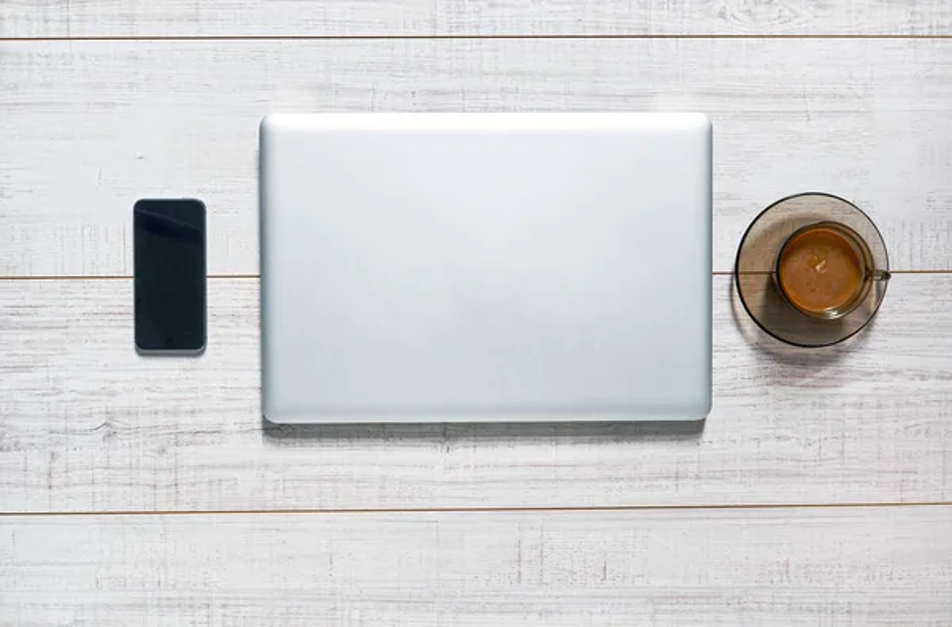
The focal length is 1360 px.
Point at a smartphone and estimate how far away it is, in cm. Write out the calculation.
Position in the image: (168, 275)
Edge pixels: (168, 199), (170, 353)
Apparent span = √((170 − 168)² + (353 − 199)²) = 154 px
Physical span ≈ 12.6 cm
Depth = focal length × physical span / apparent span = 1360 × 12.6 / 154 = 111.3 cm
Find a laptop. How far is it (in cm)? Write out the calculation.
Position in the image: (486, 265)
Edge pixels: (264, 269), (708, 265)
Apparent span = √((708 − 264)² + (269 − 265)²) = 444 px
Physical span ≈ 35.9 cm
Depth = focal length × physical span / apparent span = 1360 × 35.9 / 444 = 110.0 cm
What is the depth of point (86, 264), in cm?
111.3
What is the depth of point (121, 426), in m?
1.12
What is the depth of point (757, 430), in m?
1.13
